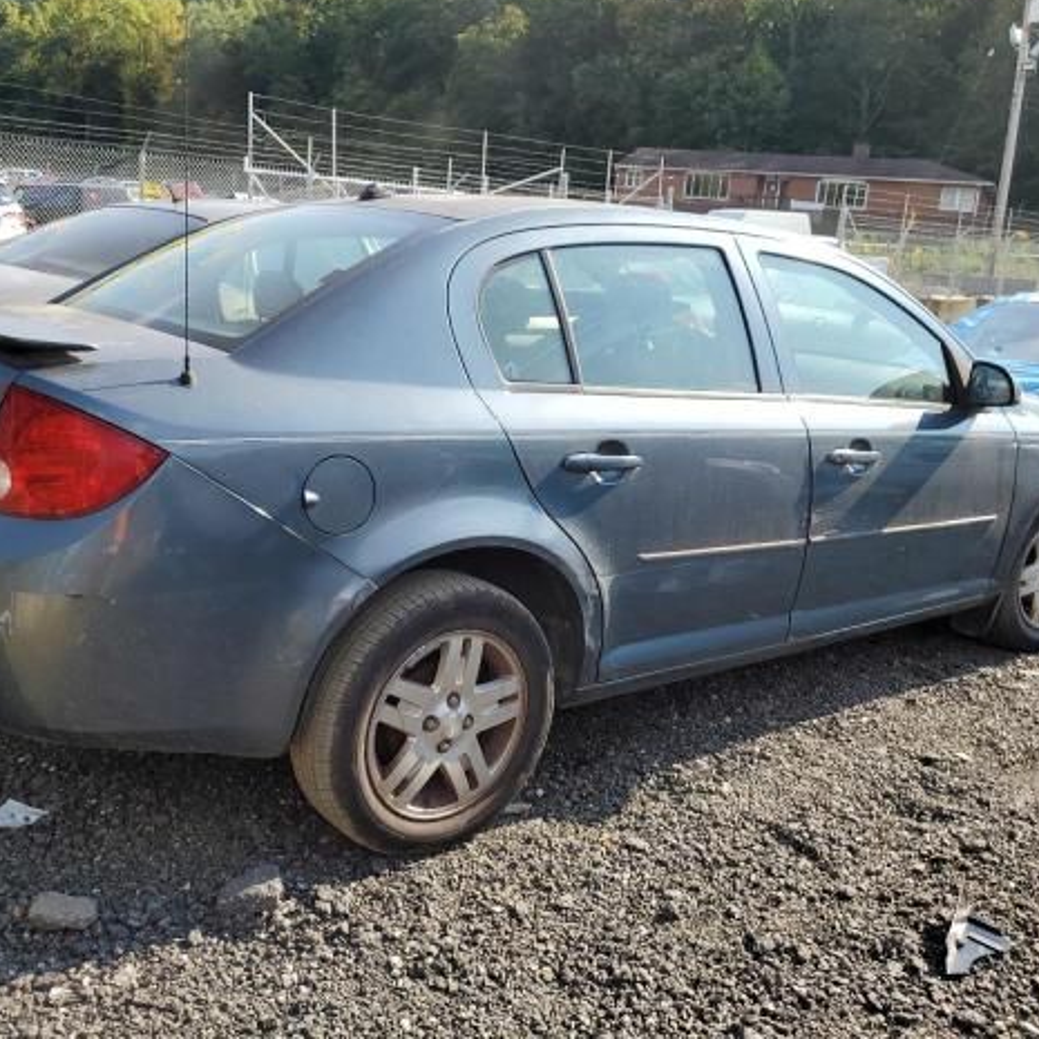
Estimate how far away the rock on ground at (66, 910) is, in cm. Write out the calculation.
Edges: (25, 913), (98, 912)
Actual size: about 15.5 cm
Size in the image = sqrt((98 - 25)^2 + (913 - 912)^2) = 73 px
Focal length: about 1200 px
Depth = focal length * actual size / size in the image = 1200 * 15.5 / 73 = 254.8 cm
